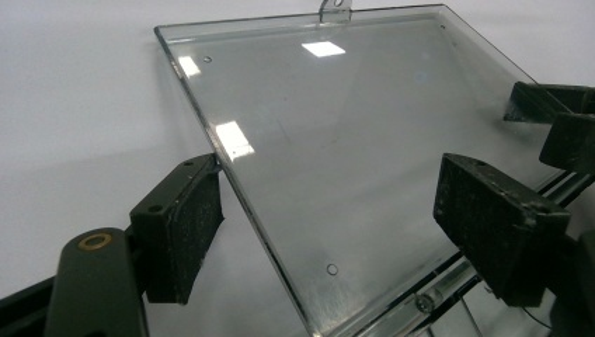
Tell me the distance from the viewpoint to the lid at (x=337, y=132). Use cm.
13.2 cm
Tell me the distance from the viewpoint to the spot at (x=139, y=264). Use cm.
6.1 cm
Tell me the distance from the viewpoint to the spot at (x=406, y=66). Use cm.
17.4 cm
Tell me the distance from the viewpoint to the spot at (x=449, y=166). Use cm.
8.7 cm
